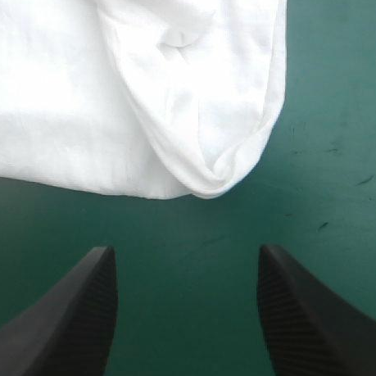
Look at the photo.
- What depth does the camera see pixel <362, 12> at, in meters? Just the number.
= 0.206
- In this picture, how far from the camera is the T-shirt seen at <40, 98>, in meters? Just the number.
= 0.225
- Which one's nearer, pixel <108, 326> or pixel <122, 53>?
= pixel <108, 326>
- Camera distance of pixel <129, 23>, in meters? Just the number.
= 0.215
- distance the T-shirt seen at <40, 98> and pixel <114, 116>
Report lengths in meters. Just the number.
= 0.044
- If you measured straight from pixel <68, 60> to pixel <129, 23> with a ruler, what would you get, in meters? Just the number.
= 0.040
- I'd like the distance from the camera to pixel <25, 218>. Report lengths in meters. Just the number.
= 0.244
- Give the depth of pixel <68, 60> relative to the camera. Report lengths in meters. Just the number.
= 0.223
